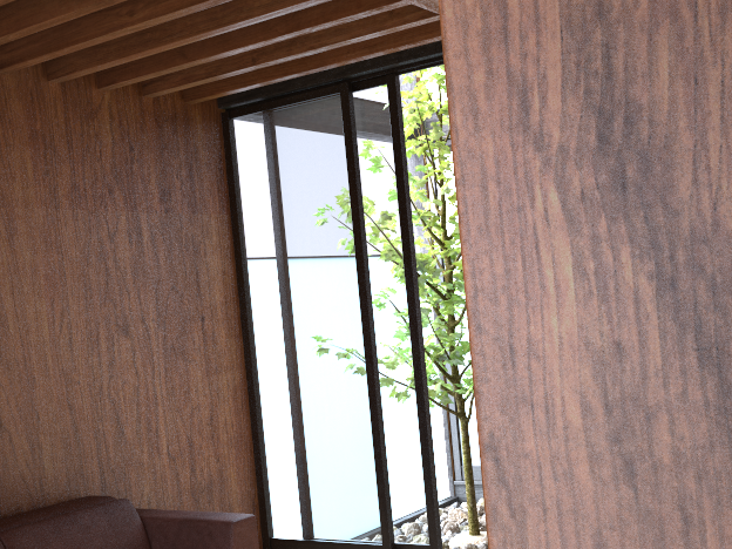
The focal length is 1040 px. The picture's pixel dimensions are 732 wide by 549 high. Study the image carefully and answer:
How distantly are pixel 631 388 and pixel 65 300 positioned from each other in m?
4.23

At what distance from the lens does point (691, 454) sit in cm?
27

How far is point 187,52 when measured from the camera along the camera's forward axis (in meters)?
4.29

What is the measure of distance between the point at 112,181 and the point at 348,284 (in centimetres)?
118

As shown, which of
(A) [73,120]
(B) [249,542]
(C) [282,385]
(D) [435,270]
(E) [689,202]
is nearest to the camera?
(E) [689,202]

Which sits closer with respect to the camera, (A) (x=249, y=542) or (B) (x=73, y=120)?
(A) (x=249, y=542)

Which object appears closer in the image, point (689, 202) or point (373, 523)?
point (689, 202)

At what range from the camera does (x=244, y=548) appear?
389 cm

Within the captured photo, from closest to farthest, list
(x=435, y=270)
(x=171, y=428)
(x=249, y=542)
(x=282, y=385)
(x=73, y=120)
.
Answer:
1. (x=249, y=542)
2. (x=73, y=120)
3. (x=171, y=428)
4. (x=282, y=385)
5. (x=435, y=270)

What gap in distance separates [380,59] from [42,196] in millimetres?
1612

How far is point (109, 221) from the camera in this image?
14.9ft

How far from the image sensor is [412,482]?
4.80 m

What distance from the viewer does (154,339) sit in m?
4.71

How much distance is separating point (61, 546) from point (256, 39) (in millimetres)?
2064

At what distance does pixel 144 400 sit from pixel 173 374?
22 cm

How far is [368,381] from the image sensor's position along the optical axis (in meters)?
4.84

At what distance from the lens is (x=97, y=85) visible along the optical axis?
4.58m

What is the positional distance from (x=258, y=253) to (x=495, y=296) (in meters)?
4.93

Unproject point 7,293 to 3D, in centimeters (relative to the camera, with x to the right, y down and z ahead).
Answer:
(-142, 8, 405)

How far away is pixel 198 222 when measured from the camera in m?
5.05

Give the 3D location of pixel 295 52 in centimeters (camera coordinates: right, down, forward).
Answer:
(-29, -91, 434)

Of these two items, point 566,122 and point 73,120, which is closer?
point 566,122

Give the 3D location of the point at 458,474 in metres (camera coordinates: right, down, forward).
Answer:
(0.62, 1.34, 6.94)
